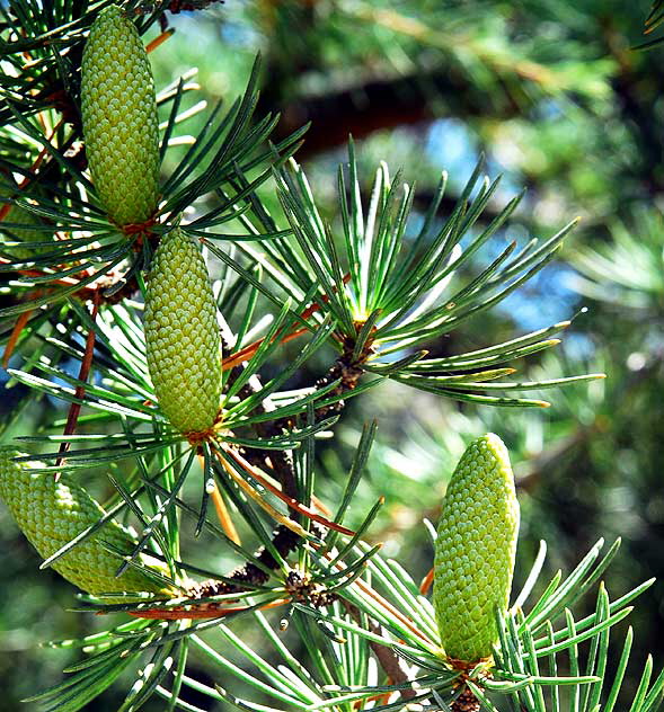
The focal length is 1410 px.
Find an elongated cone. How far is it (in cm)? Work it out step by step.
Pixel: (476, 550)
Endpoints: (462, 660), (489, 433)
Size in pixels = √((489 - 462)² + (660 - 433)²) = 229 px
Physical size ≈ 4.1 cm
Distance = focal length × physical size / size in pixels = 1410 × 4.1 / 229 = 25.2 cm
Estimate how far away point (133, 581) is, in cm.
26.3
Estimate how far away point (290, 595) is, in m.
0.262
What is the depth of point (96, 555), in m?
0.256
